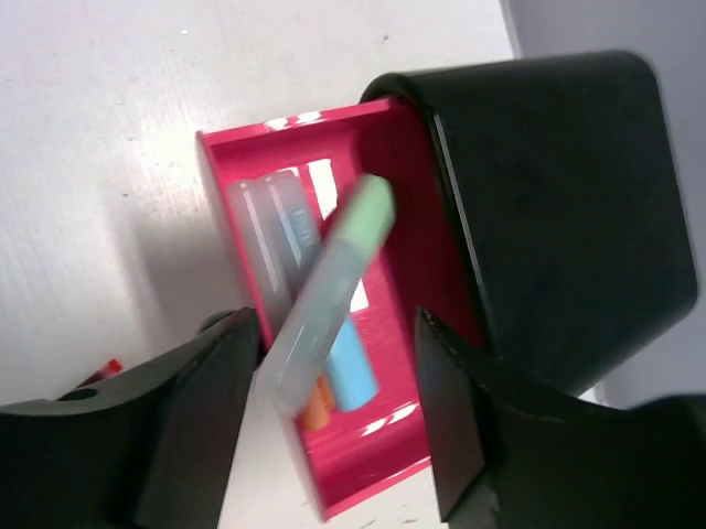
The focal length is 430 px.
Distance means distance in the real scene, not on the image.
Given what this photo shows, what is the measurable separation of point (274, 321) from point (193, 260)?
0.500ft

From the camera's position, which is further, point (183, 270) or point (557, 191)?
point (183, 270)

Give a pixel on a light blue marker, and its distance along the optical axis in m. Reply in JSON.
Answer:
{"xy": [351, 369], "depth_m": 0.200}

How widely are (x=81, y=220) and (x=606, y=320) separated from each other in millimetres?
322

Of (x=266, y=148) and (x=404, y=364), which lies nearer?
(x=266, y=148)

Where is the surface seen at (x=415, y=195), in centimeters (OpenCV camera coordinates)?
(2.9, -3.6, 20.6)

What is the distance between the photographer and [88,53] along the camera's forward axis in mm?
282

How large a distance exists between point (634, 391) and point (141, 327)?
1.790 feet

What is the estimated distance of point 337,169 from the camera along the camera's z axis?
0.22 meters

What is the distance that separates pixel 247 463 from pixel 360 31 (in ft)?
1.22

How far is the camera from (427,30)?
41.8 cm

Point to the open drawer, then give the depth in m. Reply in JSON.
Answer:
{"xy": [386, 144], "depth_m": 0.211}

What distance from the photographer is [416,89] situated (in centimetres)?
19.0

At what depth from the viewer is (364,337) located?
0.22 metres

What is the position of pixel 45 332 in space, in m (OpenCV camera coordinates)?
(-0.191, 0.038, 0.265)

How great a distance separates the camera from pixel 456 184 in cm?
18.7

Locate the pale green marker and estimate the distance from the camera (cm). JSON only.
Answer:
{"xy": [332, 277], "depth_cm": 18.0}

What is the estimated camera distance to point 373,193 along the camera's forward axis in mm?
209

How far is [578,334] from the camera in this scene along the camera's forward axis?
0.731 ft

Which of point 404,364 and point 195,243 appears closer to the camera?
point 404,364
